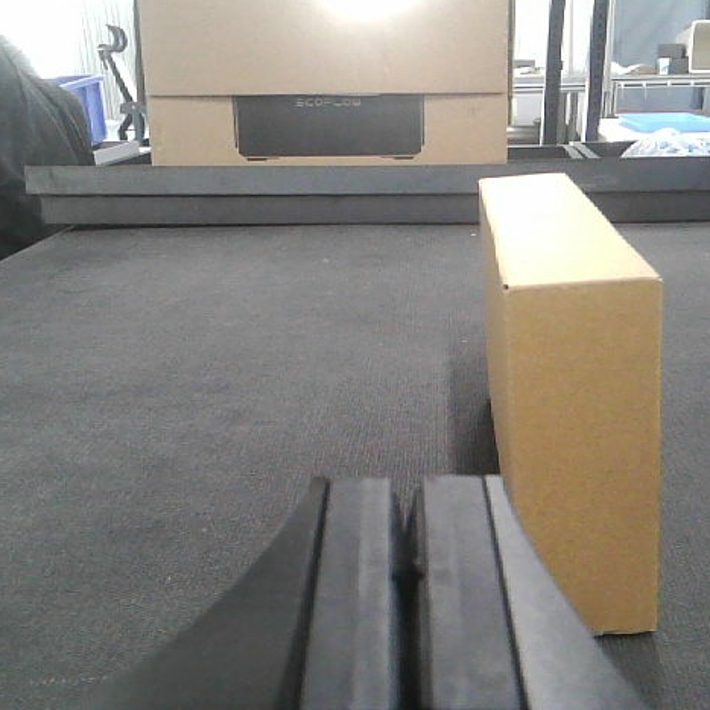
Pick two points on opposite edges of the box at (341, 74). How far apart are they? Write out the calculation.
Real size ≈ 45.5 cm
Edge pixels: (144, 77), (507, 73)
Size in the image = sqrt((507 - 144)^2 + (77 - 73)^2) = 363 px
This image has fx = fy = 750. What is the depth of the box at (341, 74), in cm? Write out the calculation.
Depth = focal length * real size / size in the image = 750 * 45.5 / 363 = 94.0 cm
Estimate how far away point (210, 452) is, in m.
0.437
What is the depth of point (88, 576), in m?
0.337
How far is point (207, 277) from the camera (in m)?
0.765
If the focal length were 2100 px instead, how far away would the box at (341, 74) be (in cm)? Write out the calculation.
Depth = focal length * real size / size in the image = 2100 * 45.5 / 363 = 263.2 cm
